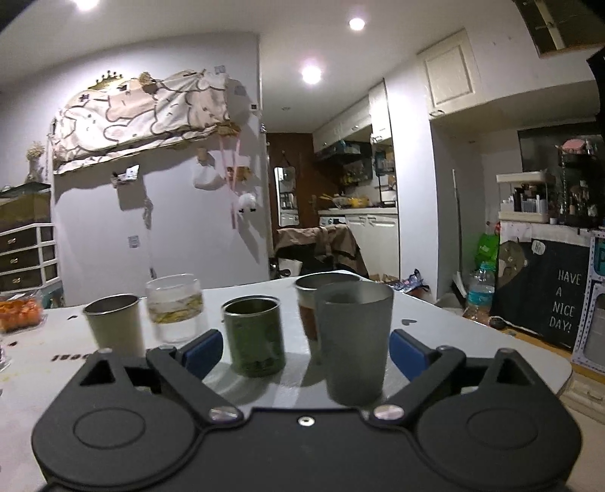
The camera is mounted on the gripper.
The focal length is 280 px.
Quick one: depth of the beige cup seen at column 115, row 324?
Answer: Around 0.257 m.
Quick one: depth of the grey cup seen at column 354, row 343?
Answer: Around 0.223 m.
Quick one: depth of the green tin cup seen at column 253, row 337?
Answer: Around 0.300 m.
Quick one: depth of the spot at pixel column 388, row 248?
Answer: Around 2.174 m.
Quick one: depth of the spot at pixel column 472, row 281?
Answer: Around 1.447 m.
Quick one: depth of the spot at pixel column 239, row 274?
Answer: Around 1.331 m.
